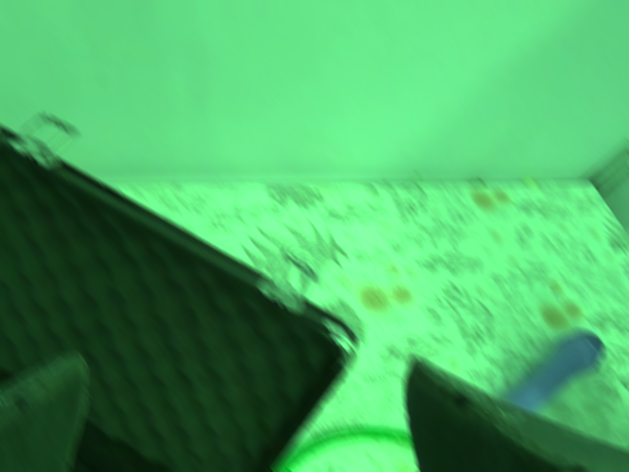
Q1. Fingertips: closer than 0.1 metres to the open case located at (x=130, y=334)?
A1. No

